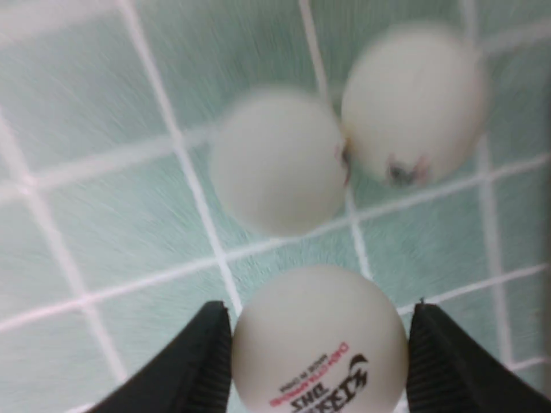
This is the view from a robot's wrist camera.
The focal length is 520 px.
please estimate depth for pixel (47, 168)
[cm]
15.9 centimetres

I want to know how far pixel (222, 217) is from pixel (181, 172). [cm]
1.9 centimetres

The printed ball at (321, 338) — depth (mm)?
99 millimetres

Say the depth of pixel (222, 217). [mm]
170 millimetres

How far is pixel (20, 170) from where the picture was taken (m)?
0.159 metres

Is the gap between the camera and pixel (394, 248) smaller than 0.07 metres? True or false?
false

